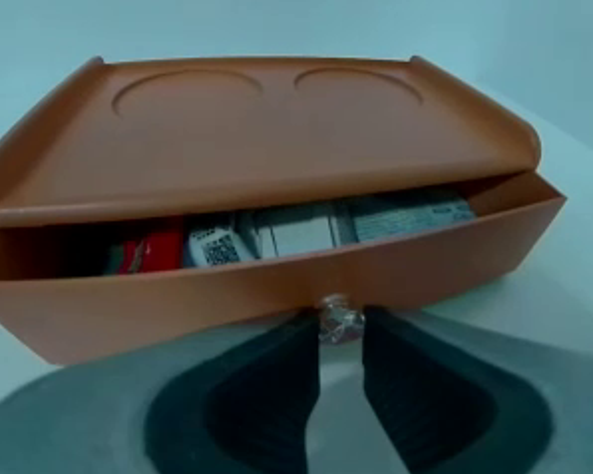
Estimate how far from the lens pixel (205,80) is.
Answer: 162 millimeters
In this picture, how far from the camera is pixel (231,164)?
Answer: 111 millimeters
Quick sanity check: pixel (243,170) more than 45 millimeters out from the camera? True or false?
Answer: True
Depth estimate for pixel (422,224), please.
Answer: 145 millimeters
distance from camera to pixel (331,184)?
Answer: 108 millimeters
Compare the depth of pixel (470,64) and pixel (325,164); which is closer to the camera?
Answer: Pixel (325,164)
